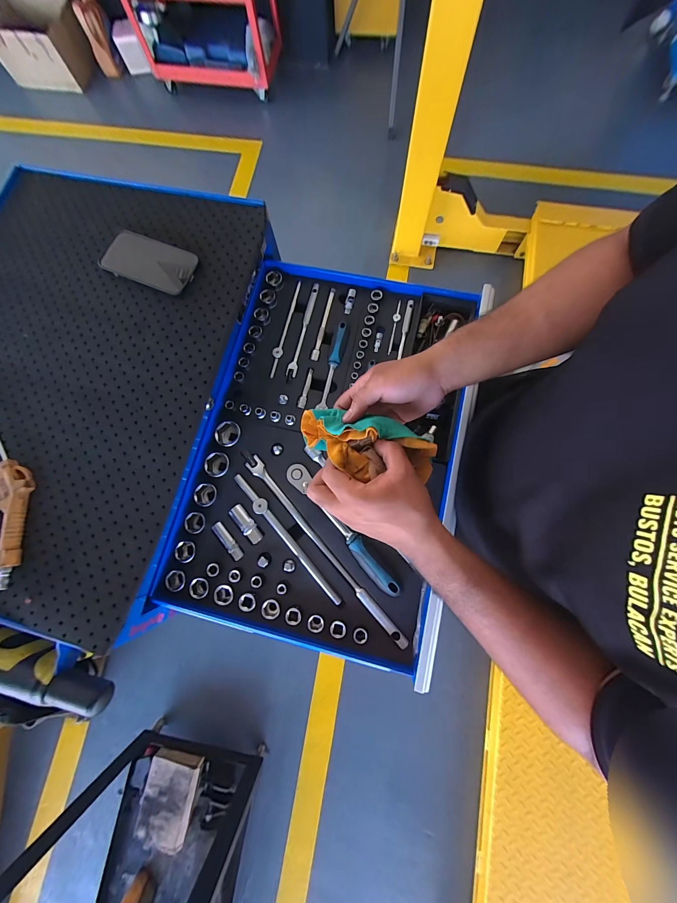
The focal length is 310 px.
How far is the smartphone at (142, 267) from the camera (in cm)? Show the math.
Opposite edges: (107, 248), (192, 277)
True size parallel to the image plane ≈ 13.8 cm
Apparent size = √((192 − 107)² + (277 − 248)²) = 90 px
Distance from the camera = focal length × true size / apparent size = 310 × 13.8 / 90 = 47.5 cm
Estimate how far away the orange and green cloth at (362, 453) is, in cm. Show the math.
Opposite edges: (299, 428), (437, 450)
True size parallel to the image plane ≈ 15.6 cm
Apparent size = √((437 − 299)² + (450 − 428)²) = 140 px
Distance from the camera = focal length × true size / apparent size = 310 × 15.6 / 140 = 34.5 cm
